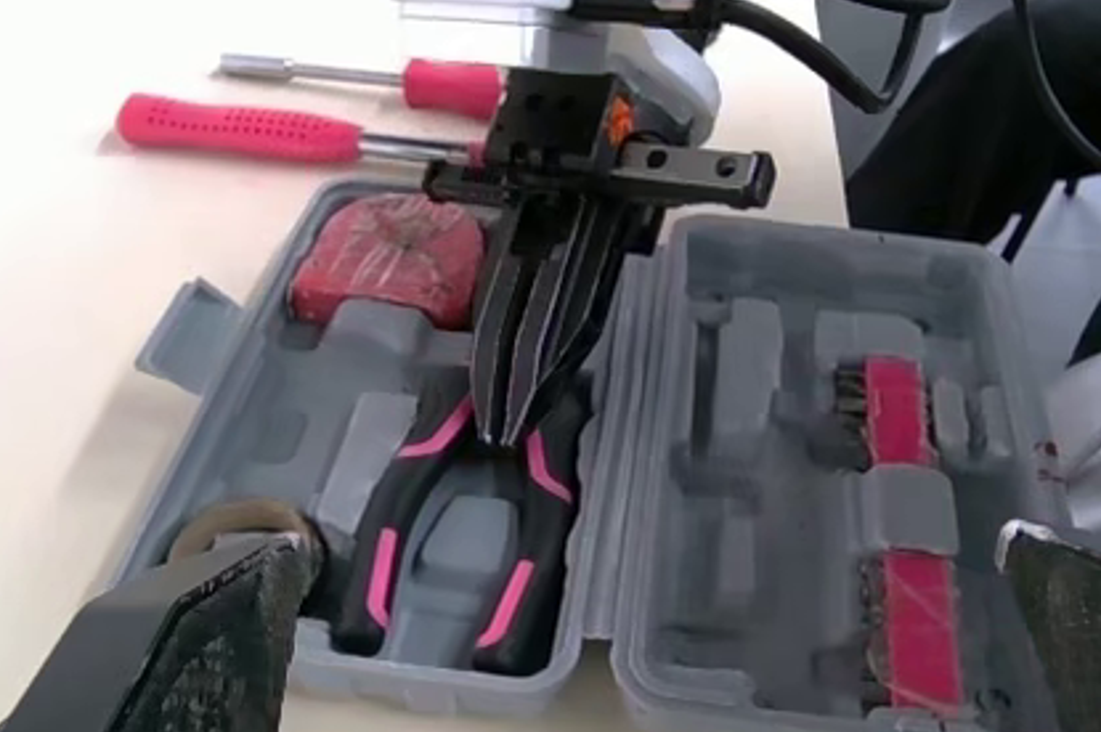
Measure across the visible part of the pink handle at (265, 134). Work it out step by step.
Actual span: about 10.3 cm
Opposite edges: (118, 117), (360, 145)
Span in pixels = sqrt((360 - 118)^2 + (145 - 117)^2) = 244 px
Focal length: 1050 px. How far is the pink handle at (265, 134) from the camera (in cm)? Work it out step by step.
Distance from the camera = focal length * actual span / span in pixels = 1050 * 10.3 / 244 = 44.3 cm
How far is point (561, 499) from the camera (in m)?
0.281
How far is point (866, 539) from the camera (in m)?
0.276
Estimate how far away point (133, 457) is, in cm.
31.3
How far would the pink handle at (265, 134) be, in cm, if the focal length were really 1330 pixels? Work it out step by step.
Distance from the camera = focal length * actual span / span in pixels = 1330 * 10.3 / 244 = 56.1 cm
